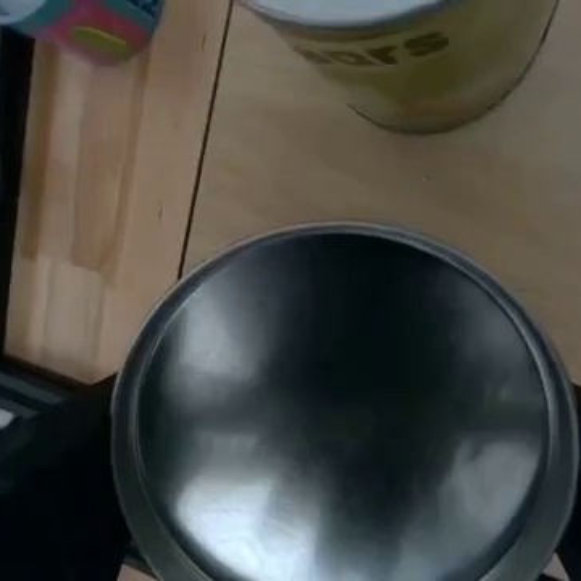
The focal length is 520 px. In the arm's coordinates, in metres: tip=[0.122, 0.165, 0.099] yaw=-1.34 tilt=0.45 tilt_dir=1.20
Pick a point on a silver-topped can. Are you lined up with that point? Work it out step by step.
Silver-topped can: at (342, 405)
Spot straight below the gripper: (345, 386)
Gap right in the picture ≈ 0.005 m
Gap up in the picture ≈ 0.002 m
Picture right, in the arm's axes = (cos(yaw), sin(yaw)) = (cos(-1.34), sin(-1.34)) = (0.229, -0.973)
Picture up, in the arm's axes = (-sin(yaw), cos(yaw)) = (0.973, 0.229)
Move = gap right * picture right + gap up * picture up = 0.005 * (0.229, -0.973) + 0.002 * (0.973, 0.229) = (0.003, -0.004) m
Goal = tip + move = (0.122, 0.165) + (0.003, -0.004) = (0.125, 0.161) m
Length of the move = sqrt(0.003^2 + (-0.004)^2) = 0.005 m
Lined up (within 0.02 m)? 0.005 < 0.02, so yes
